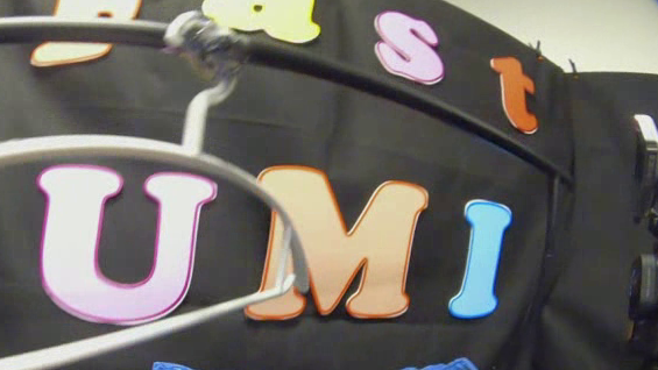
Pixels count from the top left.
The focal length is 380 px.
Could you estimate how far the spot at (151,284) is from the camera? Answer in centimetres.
52.4 centimetres
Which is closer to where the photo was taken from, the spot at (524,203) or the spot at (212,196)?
the spot at (212,196)
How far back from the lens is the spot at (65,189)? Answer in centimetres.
49.9 centimetres
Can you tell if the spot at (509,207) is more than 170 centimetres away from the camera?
nope
